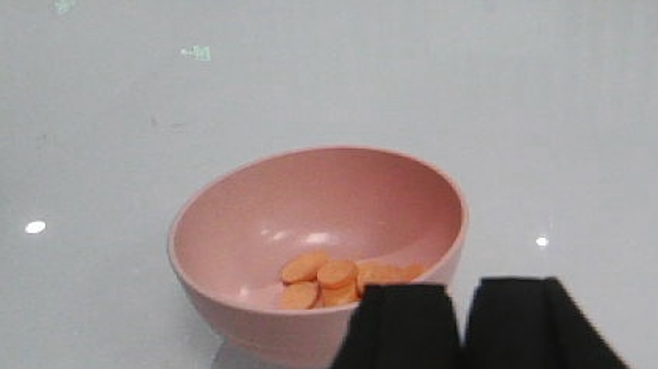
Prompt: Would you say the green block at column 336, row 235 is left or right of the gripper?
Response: Can't see any green block.

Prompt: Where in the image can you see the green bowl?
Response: Can't see any green bowl.

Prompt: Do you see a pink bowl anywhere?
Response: Yes.

